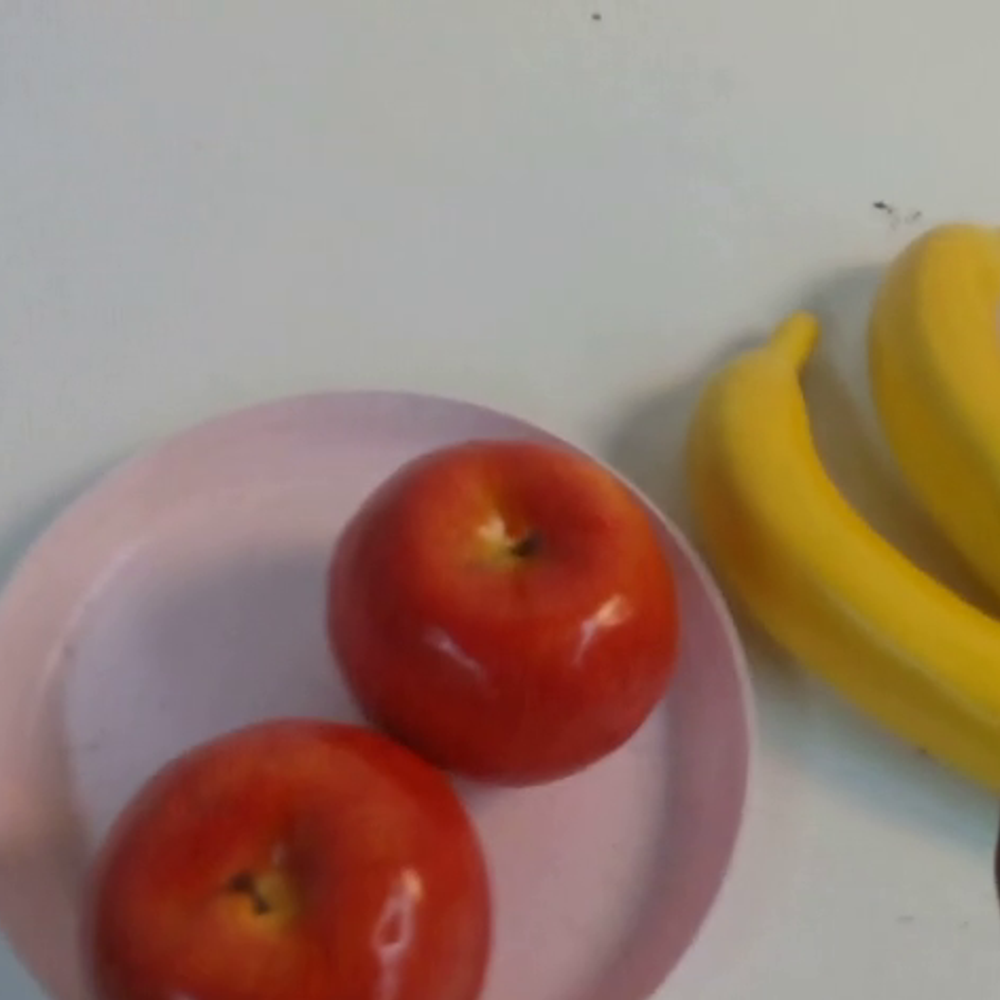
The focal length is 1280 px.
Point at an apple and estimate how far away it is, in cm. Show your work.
Position in the image: (295, 869)
Endpoints: (94, 868), (484, 868)
Apparent size = 484 − 94 = 390 px
Physical size ≈ 7.3 cm
Depth = focal length × physical size / apparent size = 1280 × 7.3 / 390 = 24.0 cm
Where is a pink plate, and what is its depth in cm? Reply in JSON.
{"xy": [157, 626], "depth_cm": 33.1}
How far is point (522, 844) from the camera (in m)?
0.317
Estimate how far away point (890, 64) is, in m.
0.472
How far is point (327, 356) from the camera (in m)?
0.380
